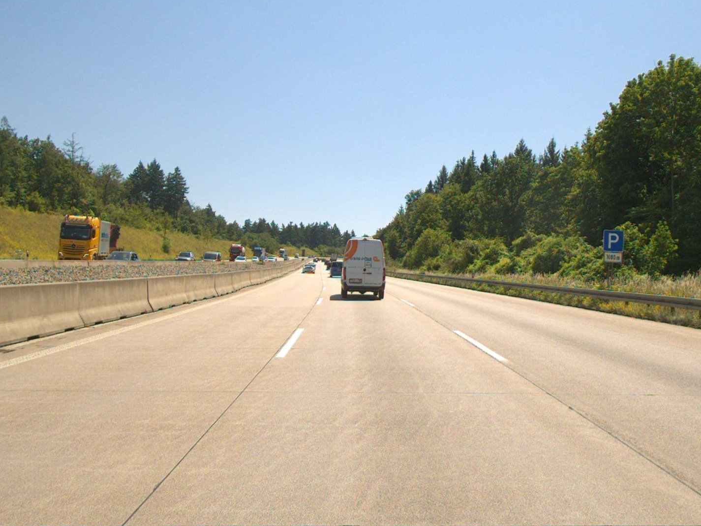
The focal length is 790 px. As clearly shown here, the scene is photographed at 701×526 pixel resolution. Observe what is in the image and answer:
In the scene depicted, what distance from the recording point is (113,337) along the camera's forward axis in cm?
1644

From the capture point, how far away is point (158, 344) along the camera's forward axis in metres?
15.4

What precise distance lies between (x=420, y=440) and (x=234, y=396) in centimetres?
303

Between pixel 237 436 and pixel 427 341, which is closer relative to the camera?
pixel 237 436

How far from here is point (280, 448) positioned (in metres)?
6.78

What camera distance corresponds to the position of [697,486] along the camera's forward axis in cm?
549

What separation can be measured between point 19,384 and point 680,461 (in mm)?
7944

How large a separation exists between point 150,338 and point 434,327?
23.5 ft

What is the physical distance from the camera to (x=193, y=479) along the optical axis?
574cm

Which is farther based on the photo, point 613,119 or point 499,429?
point 613,119

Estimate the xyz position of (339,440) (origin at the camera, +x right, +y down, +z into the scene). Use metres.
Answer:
(-0.10, 1.51, 7.09)

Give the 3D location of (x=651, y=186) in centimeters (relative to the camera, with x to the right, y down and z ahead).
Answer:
(2725, -662, 7073)

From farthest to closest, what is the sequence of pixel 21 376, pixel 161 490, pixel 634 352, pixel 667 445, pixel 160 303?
1. pixel 160 303
2. pixel 634 352
3. pixel 21 376
4. pixel 667 445
5. pixel 161 490

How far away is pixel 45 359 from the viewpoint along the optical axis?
42.4ft

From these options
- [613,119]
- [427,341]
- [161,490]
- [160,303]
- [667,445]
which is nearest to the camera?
[161,490]

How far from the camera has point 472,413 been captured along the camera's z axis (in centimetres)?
833

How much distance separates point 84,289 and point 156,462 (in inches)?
546

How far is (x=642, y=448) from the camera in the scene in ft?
22.2

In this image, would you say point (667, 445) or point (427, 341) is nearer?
point (667, 445)

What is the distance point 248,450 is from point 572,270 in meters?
42.5

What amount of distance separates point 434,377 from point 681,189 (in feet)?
187

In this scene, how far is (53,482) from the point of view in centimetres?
565

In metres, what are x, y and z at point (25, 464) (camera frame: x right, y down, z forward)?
(-2.48, 1.47, 6.18)
